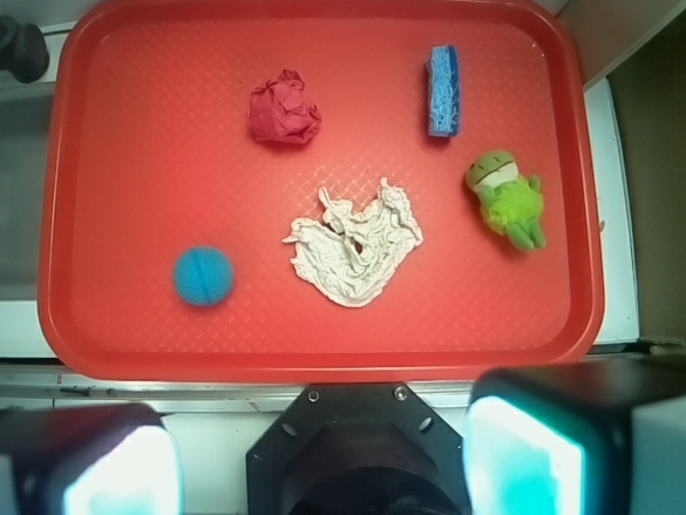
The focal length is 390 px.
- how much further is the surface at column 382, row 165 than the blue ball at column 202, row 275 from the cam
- 44 millimeters.
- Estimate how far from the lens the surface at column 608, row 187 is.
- 336 millimeters.
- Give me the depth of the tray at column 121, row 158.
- 300 millimeters.
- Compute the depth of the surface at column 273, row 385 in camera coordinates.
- 289 millimeters.
